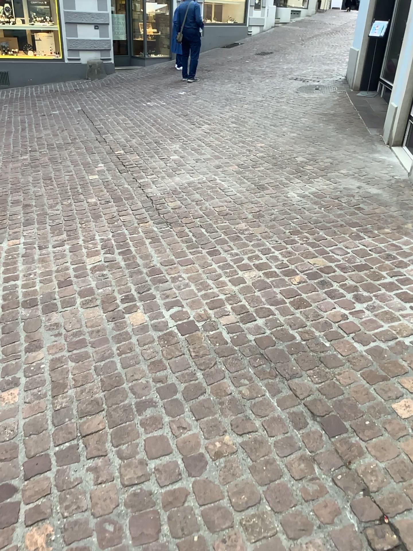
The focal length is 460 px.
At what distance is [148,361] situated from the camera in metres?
2.13

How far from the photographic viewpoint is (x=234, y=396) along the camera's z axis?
6.24 ft

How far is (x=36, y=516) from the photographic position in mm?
1520

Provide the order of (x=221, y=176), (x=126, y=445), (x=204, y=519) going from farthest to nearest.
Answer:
1. (x=221, y=176)
2. (x=126, y=445)
3. (x=204, y=519)

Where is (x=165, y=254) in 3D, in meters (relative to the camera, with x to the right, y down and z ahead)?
(-0.27, -0.10, 3.04)

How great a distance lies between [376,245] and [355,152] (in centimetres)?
215

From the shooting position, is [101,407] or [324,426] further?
[101,407]

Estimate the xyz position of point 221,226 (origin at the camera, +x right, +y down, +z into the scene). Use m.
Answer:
(0.12, -0.32, 3.35)

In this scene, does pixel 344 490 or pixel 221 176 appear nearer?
pixel 344 490

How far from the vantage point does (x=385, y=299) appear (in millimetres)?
2441

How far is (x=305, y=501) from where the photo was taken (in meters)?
1.48

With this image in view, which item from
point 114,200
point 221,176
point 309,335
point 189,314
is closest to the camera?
point 309,335

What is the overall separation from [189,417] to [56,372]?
27.9 inches

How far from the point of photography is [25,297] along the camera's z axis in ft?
8.96

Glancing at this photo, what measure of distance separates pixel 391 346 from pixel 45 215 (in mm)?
2920

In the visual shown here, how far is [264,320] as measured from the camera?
92.1 inches

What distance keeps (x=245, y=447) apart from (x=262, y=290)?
1.06 metres

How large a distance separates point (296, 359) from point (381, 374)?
0.36 metres

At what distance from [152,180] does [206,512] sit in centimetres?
334

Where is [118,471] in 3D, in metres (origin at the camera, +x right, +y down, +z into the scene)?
(-0.31, 0.72, 1.63)

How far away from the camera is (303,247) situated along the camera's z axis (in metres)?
3.00

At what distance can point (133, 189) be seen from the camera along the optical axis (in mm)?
4191

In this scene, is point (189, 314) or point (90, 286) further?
point (90, 286)
